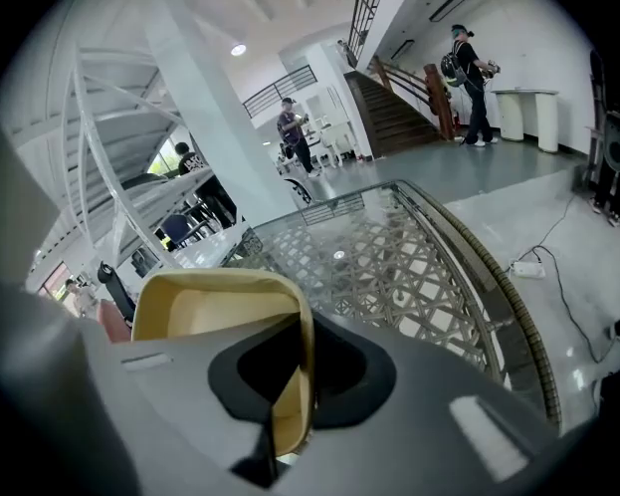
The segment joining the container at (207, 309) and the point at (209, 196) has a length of 8.3 feet.
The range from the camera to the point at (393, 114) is 6.6 feet.
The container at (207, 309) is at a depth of 0.4 feet.
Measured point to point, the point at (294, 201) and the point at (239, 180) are 1.3 feet apart.
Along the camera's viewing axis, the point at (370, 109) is 7.4 feet out.
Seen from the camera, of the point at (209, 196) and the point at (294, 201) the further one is the point at (209, 196).
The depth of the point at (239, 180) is 2.2 feet.
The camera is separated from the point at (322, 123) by 14.4 feet.
